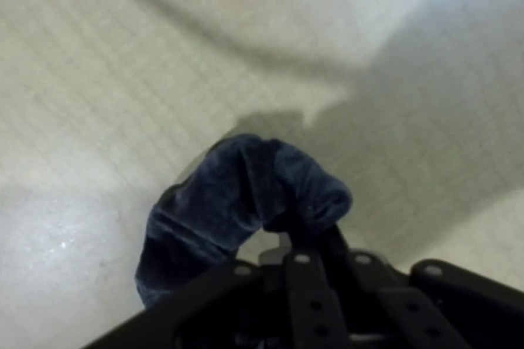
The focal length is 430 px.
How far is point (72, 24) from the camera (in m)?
0.156
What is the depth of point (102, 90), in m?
0.163
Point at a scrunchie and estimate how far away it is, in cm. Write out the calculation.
Position in the image: (212, 207)
Edge pixels: (144, 241), (319, 165)
Size in the image = √((319 - 144)² + (241 - 165)²) = 191 px
Real size ≈ 6.9 cm
Distance = focal length · real size / size in the image = 430 · 6.9 / 191 = 15.5 cm
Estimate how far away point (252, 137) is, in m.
0.161
